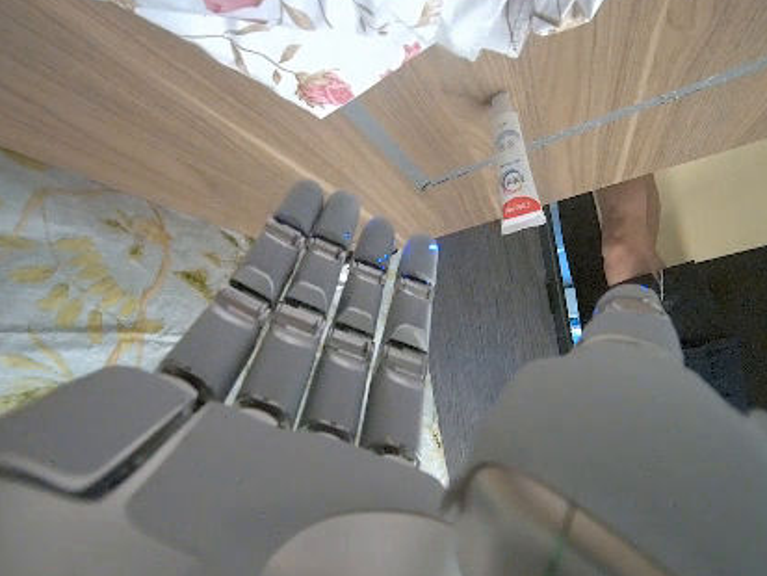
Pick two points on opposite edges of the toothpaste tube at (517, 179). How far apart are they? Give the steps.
Actual size ~ 12.0 cm
Edges: (509, 96), (523, 229)
Size in pixels = sqrt((523 - 509)**2 + (229 - 96)**2) = 134 px
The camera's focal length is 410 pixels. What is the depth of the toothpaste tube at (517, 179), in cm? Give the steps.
Distance = focal length * actual size / size in pixels = 410 * 12.0 / 134 = 36.7 cm
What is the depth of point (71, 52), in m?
0.28
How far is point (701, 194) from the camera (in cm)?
154.0
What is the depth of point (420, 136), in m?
0.44
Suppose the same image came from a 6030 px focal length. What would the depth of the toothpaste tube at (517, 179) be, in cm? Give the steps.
Distance = focal length * actual size / size in pixels = 6030 * 12.0 / 134 = 540.0 cm
